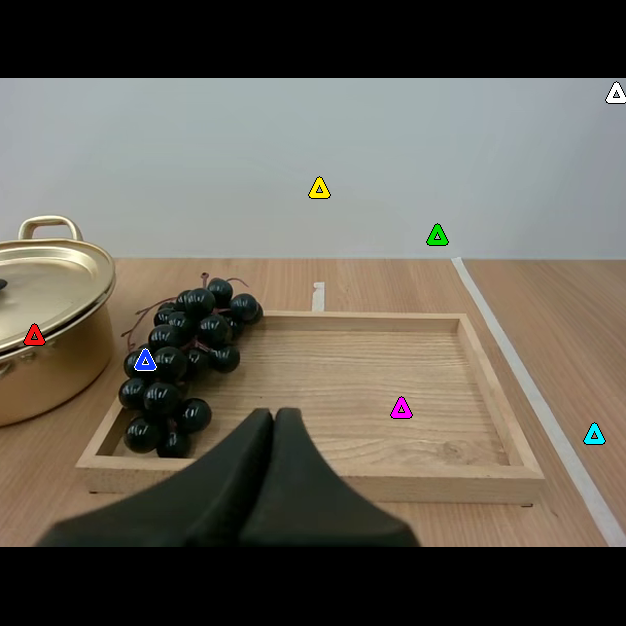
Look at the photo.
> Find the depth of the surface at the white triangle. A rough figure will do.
~0.37 m
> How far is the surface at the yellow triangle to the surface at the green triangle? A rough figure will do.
~0.15 m
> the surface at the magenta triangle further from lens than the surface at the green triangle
no
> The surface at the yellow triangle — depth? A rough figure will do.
~0.43 m
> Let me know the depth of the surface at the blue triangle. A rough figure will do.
~0.25 m
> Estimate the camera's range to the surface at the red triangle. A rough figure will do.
~0.24 m
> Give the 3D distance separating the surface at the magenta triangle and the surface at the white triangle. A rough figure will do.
~0.37 m
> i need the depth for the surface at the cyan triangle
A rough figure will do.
~0.26 m
